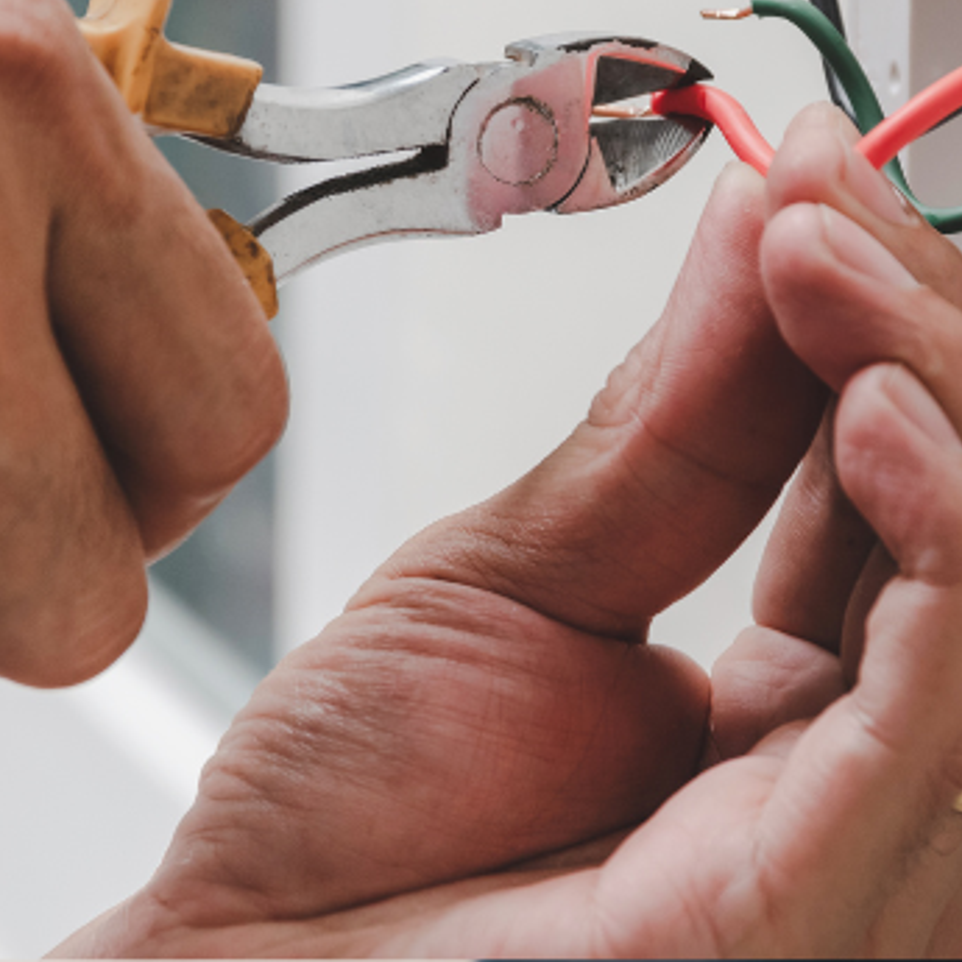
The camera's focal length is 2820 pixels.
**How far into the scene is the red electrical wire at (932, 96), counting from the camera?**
15.5 inches

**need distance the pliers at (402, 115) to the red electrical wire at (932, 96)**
2.9 inches

